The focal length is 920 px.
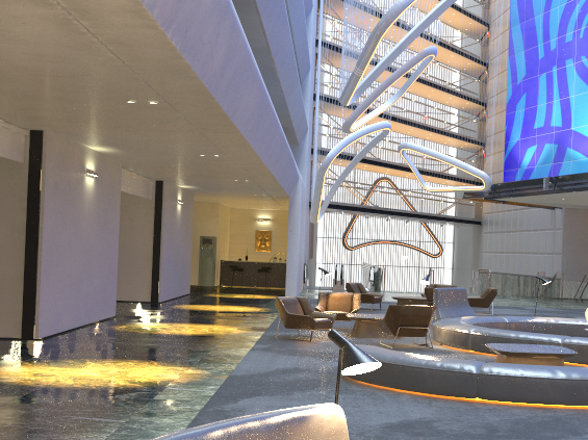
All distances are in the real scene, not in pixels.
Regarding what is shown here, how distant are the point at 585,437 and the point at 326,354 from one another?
21.6ft

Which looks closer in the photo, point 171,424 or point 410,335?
point 171,424

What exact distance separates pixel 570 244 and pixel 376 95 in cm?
1973

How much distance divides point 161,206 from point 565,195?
17.4 metres

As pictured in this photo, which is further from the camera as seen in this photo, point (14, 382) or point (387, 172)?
point (387, 172)

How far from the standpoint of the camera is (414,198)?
171ft

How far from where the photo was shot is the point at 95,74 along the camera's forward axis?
1017 centimetres

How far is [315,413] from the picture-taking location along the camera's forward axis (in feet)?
12.5

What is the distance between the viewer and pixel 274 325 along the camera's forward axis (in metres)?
19.9

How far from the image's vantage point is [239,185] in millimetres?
27186

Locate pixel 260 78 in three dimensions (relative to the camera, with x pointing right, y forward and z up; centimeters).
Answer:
(-49, 1398, 212)

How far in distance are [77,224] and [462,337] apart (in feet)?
24.2

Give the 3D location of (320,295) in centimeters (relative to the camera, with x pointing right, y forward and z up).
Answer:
(56, 1974, -163)

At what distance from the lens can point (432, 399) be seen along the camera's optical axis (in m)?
10.3

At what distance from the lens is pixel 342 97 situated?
1087 inches

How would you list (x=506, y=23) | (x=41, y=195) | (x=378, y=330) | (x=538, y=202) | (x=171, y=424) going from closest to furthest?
1. (x=171, y=424)
2. (x=41, y=195)
3. (x=378, y=330)
4. (x=538, y=202)
5. (x=506, y=23)

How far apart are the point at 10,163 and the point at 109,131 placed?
5.62ft

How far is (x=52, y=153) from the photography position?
1575 cm

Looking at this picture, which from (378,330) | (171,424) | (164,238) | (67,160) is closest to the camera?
(171,424)

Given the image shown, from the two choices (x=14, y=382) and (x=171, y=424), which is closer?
(x=171, y=424)

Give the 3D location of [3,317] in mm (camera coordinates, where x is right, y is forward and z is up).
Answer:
(-4734, 15363, -1605)

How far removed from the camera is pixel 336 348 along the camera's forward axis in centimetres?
1543

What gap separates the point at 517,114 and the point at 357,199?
10493 mm
